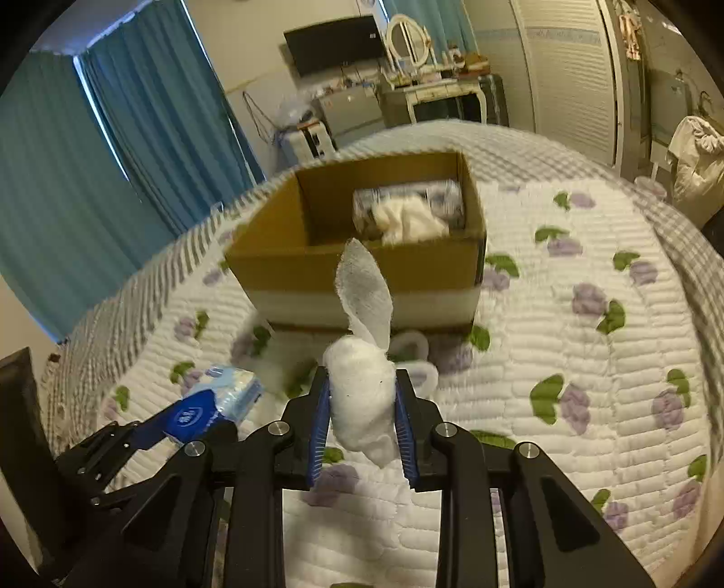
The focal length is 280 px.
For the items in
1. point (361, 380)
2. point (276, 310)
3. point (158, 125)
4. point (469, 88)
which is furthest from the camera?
point (469, 88)

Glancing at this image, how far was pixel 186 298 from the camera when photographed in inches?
15.84

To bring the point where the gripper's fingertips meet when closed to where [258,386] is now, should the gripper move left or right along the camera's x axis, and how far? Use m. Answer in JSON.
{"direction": "left", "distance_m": 0.073}

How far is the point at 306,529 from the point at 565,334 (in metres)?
0.26

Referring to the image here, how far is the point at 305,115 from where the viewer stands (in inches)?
59.51

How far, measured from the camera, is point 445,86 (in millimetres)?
1561

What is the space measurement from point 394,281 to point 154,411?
1.153ft

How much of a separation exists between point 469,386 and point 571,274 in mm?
176

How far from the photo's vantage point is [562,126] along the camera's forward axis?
4.811ft

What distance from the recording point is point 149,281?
50.2 cm

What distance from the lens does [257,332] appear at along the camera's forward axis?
12.72 inches

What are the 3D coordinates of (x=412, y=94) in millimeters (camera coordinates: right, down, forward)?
(364, -1487, 1555)

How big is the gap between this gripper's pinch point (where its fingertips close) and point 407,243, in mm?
96

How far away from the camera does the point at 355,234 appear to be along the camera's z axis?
377mm

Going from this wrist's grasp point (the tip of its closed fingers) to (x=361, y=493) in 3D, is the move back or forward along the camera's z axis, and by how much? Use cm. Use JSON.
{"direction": "forward", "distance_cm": 3.3}

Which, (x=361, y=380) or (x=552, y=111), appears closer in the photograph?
(x=361, y=380)

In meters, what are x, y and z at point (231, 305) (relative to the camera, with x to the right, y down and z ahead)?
(-0.186, 0.002, 0.369)

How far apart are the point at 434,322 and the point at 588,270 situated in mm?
197

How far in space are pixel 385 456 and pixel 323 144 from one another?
1.88 m

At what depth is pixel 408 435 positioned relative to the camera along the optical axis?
79 millimetres

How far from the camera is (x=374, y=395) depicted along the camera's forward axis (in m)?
0.11

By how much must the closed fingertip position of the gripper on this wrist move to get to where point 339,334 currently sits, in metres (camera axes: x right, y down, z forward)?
(-0.023, -0.005, 0.149)

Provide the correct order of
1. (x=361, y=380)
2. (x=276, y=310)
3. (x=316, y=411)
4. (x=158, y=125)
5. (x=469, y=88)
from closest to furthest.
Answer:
(x=316, y=411) < (x=361, y=380) < (x=276, y=310) < (x=158, y=125) < (x=469, y=88)

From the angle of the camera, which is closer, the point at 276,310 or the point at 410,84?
the point at 276,310

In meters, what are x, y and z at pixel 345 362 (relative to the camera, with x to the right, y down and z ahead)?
(-0.006, 0.023, 0.111)

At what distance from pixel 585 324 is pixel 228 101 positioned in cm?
231.4

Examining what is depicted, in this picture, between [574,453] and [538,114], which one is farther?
[538,114]
